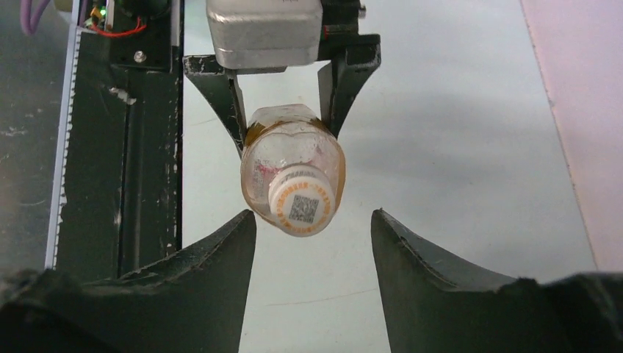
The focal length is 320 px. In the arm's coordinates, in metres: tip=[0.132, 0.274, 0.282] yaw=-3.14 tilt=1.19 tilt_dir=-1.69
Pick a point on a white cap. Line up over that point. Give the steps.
White cap: at (301, 196)
Where the gripper would land: (312, 214)
Offset right in the image ≈ -0.007 m
Offset up in the image ≈ 0.006 m
Image right, in the arm's axes = (cos(yaw), sin(yaw)) = (cos(-3.14), sin(-3.14)) = (-1.000, -0.002)
Image up, in the arm's axes = (-sin(yaw), cos(yaw)) = (0.002, -1.000)
Move = offset right × image right + offset up × image up = -0.007 × (-1.000, -0.002) + 0.006 × (0.002, -1.000) = (0.007, -0.006) m
New position = tip + move = (0.132, 0.274) + (0.007, -0.006) = (0.139, 0.268) m
Length of the move = √(0.007² + (-0.006)²) = 0.009 m
Lined up before the move (within 0.02 m)? 0.009 < 0.02, so yes
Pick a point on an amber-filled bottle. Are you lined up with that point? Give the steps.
Amber-filled bottle: at (292, 168)
Where the gripper would land: (312, 214)
Offset right in the image ≈ -0.010 m
Offset up in the image ≈ 0.020 m
Image right, in the arm's axes = (cos(yaw), sin(yaw)) = (cos(-3.14), sin(-3.14)) = (-1.000, -0.002)
Image up, in the arm's axes = (-sin(yaw), cos(yaw)) = (0.002, -1.000)
Move = offset right × image right + offset up × image up = -0.010 × (-1.000, -0.002) + 0.020 × (0.002, -1.000) = (0.010, -0.020) m
New position = tip + move = (0.132, 0.274) + (0.010, -0.020) = (0.142, 0.254) m
Length of the move = √(0.010² + (-0.020)²) = 0.022 m
Lined up (within 0.02 m)? 0.022 ≥ 0.02, so no
